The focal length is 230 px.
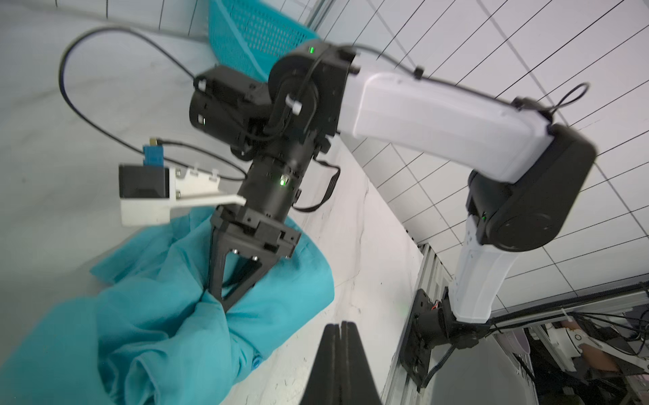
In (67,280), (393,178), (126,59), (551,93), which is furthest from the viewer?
(393,178)

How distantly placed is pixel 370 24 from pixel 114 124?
24.21 inches

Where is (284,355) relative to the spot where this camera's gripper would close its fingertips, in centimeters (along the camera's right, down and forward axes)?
(-6.5, 13.6, 20.2)

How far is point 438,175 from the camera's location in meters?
0.652

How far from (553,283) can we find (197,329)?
0.830 meters

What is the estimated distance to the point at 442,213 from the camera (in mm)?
684

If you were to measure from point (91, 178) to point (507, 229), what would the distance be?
445 millimetres

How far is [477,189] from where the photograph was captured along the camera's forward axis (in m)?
0.277

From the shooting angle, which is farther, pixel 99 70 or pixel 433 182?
pixel 433 182

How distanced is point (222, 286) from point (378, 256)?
0.386m

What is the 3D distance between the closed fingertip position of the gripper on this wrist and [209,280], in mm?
160

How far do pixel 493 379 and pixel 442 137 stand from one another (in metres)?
0.727

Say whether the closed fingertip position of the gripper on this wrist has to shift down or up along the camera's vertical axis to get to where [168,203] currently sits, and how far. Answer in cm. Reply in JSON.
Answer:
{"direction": "up", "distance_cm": 5.1}

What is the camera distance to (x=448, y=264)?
0.733 metres

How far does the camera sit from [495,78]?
21.45 inches

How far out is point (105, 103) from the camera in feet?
0.970

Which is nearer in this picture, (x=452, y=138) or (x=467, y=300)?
(x=452, y=138)

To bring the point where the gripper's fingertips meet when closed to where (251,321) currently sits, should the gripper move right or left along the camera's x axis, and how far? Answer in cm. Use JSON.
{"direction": "left", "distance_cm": 8.6}

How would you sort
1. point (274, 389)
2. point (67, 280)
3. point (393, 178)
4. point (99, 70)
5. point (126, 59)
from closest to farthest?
point (67, 280) < point (274, 389) < point (99, 70) < point (126, 59) < point (393, 178)

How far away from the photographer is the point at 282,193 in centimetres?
22.1

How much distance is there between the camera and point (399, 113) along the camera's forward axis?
0.191 meters

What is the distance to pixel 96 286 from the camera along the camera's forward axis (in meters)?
0.215

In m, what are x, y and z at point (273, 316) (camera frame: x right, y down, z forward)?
(-0.066, 0.114, 0.245)

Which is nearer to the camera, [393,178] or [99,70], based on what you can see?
[99,70]

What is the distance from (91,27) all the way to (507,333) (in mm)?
1144

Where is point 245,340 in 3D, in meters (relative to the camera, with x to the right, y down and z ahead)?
(-0.092, 0.133, 0.236)

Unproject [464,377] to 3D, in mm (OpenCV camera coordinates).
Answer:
(302, 381, 530)
